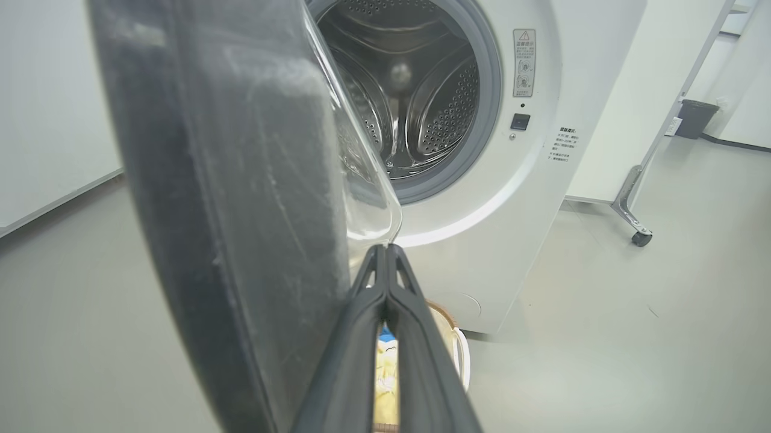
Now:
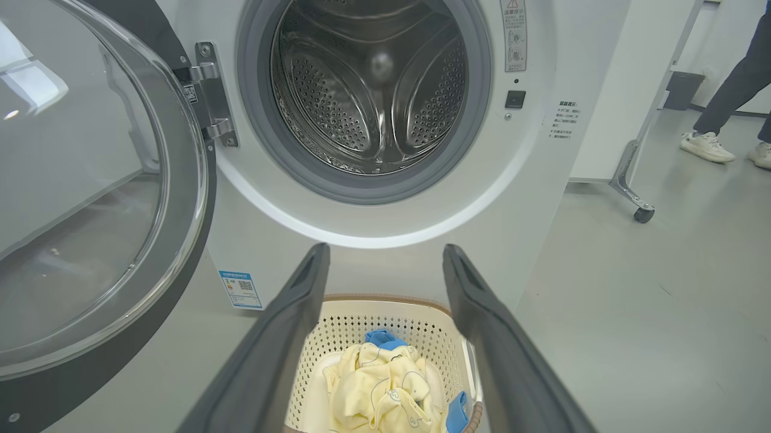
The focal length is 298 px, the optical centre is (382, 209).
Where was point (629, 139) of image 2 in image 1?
[633, 163]
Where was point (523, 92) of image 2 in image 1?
[527, 116]
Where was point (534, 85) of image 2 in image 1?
[538, 111]
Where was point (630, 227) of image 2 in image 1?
[627, 250]
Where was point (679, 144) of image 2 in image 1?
[688, 173]
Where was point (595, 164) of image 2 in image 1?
[597, 185]
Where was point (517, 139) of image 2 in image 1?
[519, 158]
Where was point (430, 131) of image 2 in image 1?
[441, 140]
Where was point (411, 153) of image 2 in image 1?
[421, 159]
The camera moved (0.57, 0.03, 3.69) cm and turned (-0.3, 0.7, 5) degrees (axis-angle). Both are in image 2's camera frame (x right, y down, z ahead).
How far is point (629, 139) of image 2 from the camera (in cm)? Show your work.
Same point in image 1: (633, 163)
Lens distortion: small
With the camera's turn undone = (633, 163) rotated by (0.3, -0.7, -5) degrees = (622, 141)
Parallax in x = 622 - 629 = -7 px, too small to triangulate
Depth by eye ~ 101.9 cm
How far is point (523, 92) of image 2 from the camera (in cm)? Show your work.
Same point in image 1: (527, 116)
Lens distortion: small
With the camera's turn undone = (527, 116) rotated by (0.3, -0.7, -5) degrees = (514, 103)
Parallax in y = 103 - 92 = 11 px
Pixels from centre = 103 - 209 = -106 px
Depth = (focal length * move down - pixels from centre * move ahead) / parallax = (298 * 0.03 - (-106) * 3.69) / 11 = (8.94 - (-391.14)) / 11 = 400.08 / 11 = 36.4 cm
